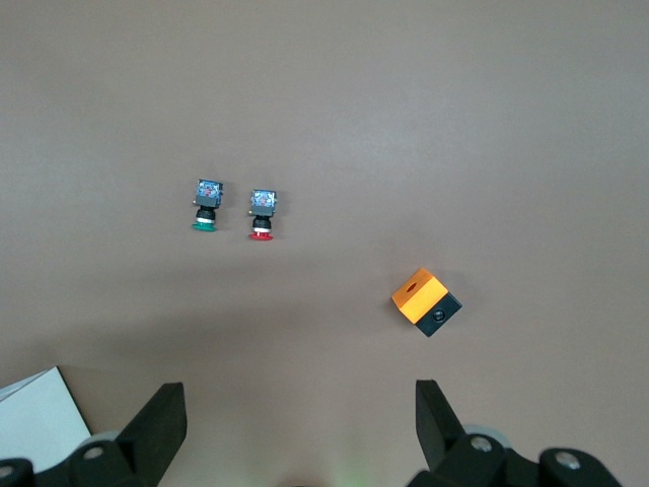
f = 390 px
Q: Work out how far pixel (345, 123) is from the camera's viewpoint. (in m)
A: 0.624m
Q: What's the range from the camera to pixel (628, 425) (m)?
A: 0.699m
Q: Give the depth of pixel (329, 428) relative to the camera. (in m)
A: 0.697m
